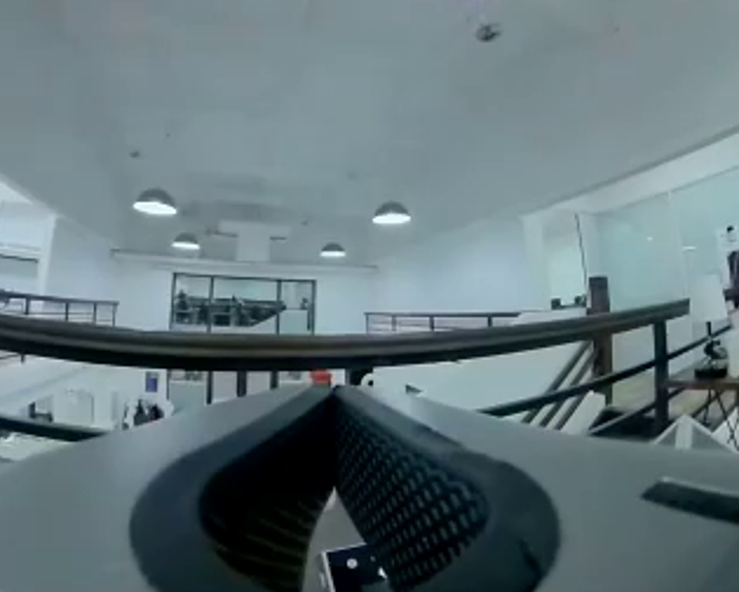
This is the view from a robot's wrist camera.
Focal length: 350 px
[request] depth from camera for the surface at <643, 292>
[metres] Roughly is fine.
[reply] Roughly 4.23 metres
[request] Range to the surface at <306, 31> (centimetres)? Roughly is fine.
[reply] Roughly 254 centimetres
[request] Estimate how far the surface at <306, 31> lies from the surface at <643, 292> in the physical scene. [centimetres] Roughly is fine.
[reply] Roughly 515 centimetres
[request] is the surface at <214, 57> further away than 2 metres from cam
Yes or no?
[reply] Yes
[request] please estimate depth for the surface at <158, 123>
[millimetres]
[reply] Roughly 3743 millimetres
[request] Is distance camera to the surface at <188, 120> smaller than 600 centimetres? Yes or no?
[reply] Yes
